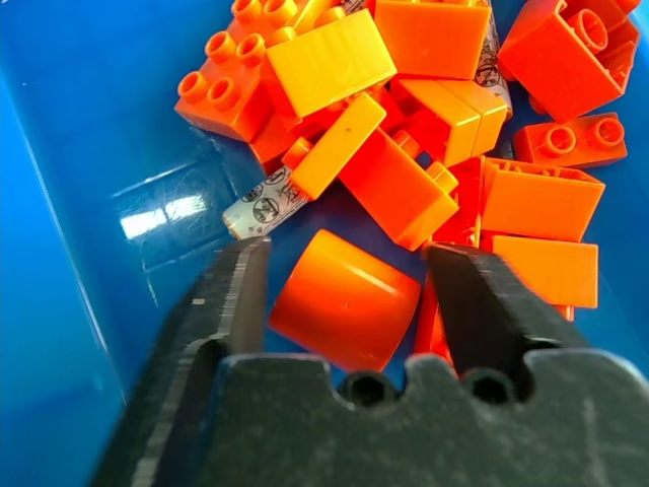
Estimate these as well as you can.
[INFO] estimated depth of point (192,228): 13.0 centimetres
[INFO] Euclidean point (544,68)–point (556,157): 2.7 centimetres
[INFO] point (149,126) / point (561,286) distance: 13.8 centimetres
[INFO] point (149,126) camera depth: 13.4 centimetres
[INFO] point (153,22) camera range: 13.9 centimetres
